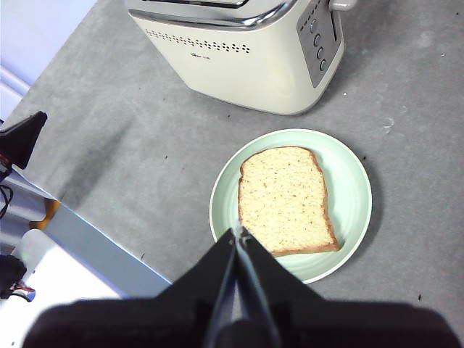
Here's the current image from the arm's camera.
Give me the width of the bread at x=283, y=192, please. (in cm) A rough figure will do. It measures about 11 centimetres.
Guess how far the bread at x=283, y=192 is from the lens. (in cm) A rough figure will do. It's roughly 41 centimetres from the lens.
